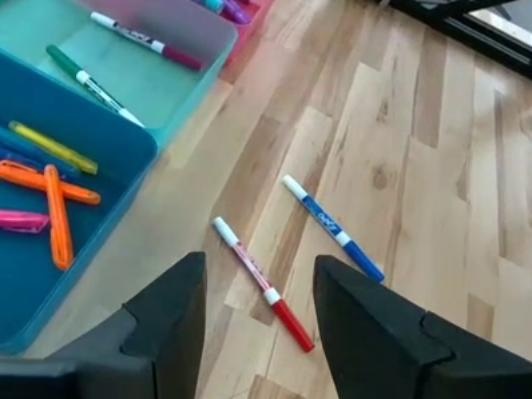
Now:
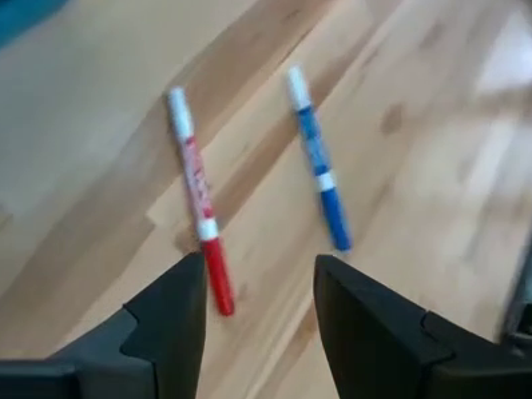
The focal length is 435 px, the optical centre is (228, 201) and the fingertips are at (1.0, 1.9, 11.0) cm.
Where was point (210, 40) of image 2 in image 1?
[225, 182]
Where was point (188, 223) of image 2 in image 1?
[257, 297]
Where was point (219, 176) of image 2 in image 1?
[266, 260]
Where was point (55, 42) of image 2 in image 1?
[137, 222]
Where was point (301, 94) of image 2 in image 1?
[299, 189]
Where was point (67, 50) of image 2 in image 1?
[144, 224]
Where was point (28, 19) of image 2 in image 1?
[120, 214]
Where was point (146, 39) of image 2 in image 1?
[186, 198]
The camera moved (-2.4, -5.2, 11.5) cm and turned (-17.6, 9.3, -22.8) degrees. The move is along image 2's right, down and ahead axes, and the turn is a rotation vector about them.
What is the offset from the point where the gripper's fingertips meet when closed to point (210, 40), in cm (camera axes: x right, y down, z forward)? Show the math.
Match in image 1: (225, 182)
Lens distortion: small
Without the rotation = (225, 182) rotated by (17.6, -9.3, 22.8) degrees = (189, 30)
Parallax in x = 189 − 210 = -21 px
Pixels from centre = 189 − 228 = -39 px
Depth = (focal length × move right − pixels from centre × move ahead) / parallax = (435 × (-2.4) − (-39) × 11.5) / (-21) = (-1044 − (-448.5)) / (-21) = -595.5 / (-21) = 28.4 cm
Right of the camera = (x − centre x) × depth / focal length = (210 − 228) × 28.4 / 435 = -1.2 cm
Down from the camera = (y − centre y) × depth / focal length = (40 − 201) × 28.4 / 435 = -10.5 cm
From the fingertips = (right, down, depth) − fingertips = (-1.2, -10.5, 28.4) − (1.0, 1.9, 11.0) = (-2.2, -12.4, 17.4) cm
Between the fingers? no
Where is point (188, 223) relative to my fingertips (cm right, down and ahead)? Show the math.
Match in image 1: (257, 297)
Lens distortion: small
Without the rotation = (257, 297) rotated by (17.6, -9.3, 22.8) degrees = (175, 155)
Parallax in y = 155 − 223 = -68 px
Pixels from centre = 155 − 201 = -46 px
Depth = (focal length × move down − pixels from centre × move ahead) / parallax = (435 × (-5.2) − (-46) × 11.5) / (-68) = (-2262 − (-529)) / (-68) = -1733 / (-68) = 25.5 cm
Right of the camera = (x − centre x) × depth / focal length = (188 − 228) × 25.5 / 435 = -2.3 cm
Down from the camera = (y − centre y) × depth / focal length = (223 − 201) × 25.5 / 435 = 1.3 cm
From the fingertips = (right, down, depth) − fingertips = (-2.3, 1.3, 25.5) − (1.0, 1.9, 11.0) = (-3.3, -0.6, 14.5) cm
Between the fingers? no
